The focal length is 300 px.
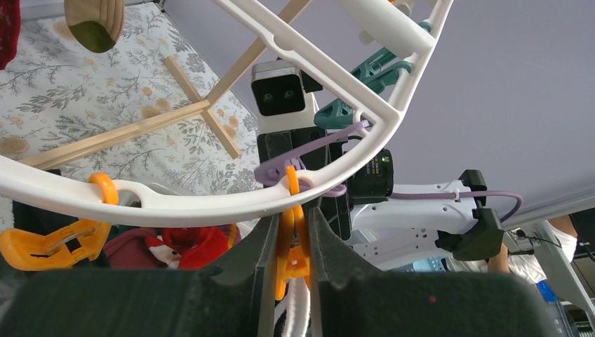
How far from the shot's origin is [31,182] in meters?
0.088

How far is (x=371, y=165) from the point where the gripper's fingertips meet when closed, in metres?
0.200

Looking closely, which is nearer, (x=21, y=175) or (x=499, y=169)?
(x=21, y=175)

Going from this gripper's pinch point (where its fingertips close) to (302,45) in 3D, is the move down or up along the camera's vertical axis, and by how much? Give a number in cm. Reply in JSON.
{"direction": "up", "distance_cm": 7.2}

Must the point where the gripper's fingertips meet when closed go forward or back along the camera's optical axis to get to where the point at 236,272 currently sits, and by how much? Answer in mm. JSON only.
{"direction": "back", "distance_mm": 78}

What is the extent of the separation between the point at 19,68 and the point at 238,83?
1.454 feet

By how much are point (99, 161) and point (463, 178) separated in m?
0.567

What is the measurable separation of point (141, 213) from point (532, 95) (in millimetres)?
782

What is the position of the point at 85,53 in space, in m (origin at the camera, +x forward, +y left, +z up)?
(0.554, 0.396, 0.219)

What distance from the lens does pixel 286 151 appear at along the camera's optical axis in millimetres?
250

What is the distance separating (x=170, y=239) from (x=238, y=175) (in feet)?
1.032

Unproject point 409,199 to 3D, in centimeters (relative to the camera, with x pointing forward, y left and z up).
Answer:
(39.4, -14.5, -3.6)

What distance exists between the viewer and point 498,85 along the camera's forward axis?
0.638 metres

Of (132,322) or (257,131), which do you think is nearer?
(132,322)

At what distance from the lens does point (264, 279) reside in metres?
0.073

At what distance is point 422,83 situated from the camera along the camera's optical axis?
2.250ft

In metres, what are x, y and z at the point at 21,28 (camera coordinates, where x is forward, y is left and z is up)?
(0.495, 0.459, 0.237)

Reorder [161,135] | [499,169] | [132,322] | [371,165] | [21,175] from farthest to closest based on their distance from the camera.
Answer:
[499,169] > [161,135] > [371,165] > [21,175] > [132,322]

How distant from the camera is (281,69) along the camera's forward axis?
24.6 centimetres

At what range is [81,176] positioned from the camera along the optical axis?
46.4cm

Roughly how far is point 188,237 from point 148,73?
1.386ft

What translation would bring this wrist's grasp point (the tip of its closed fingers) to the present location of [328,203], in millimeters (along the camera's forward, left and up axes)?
(106, -27, -8)

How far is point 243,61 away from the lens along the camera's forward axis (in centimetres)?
58.6

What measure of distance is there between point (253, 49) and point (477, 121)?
20.69 inches

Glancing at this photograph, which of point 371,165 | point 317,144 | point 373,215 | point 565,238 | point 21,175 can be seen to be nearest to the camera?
point 21,175

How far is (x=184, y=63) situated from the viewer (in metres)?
0.722
